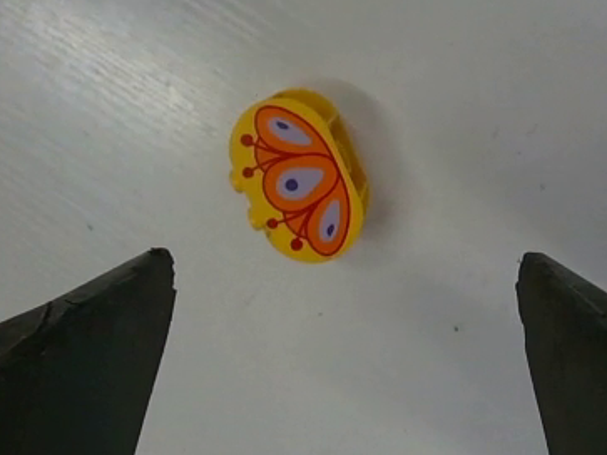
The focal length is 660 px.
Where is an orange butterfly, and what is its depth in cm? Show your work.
Location: (298, 174)
Edge pixels: (263, 103), (336, 255)
Apparent size = √((336 − 263)² + (255 − 103)²) = 169 px
Real size ≈ 6.1 cm
Depth = focal length × real size ÷ apparent size = 660 × 6.1 ÷ 169 = 23.8 cm
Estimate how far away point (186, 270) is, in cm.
28.5
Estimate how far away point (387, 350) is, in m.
0.286
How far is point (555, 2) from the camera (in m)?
0.244
